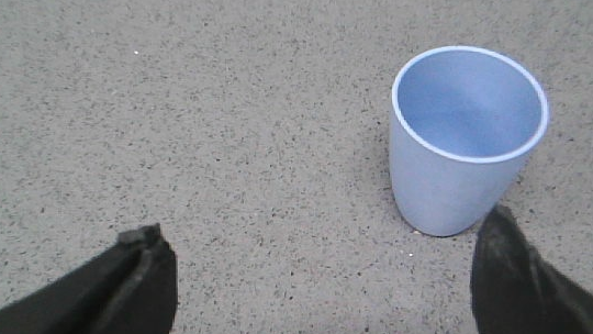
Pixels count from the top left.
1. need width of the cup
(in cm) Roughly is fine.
7
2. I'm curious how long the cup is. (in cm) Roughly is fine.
11
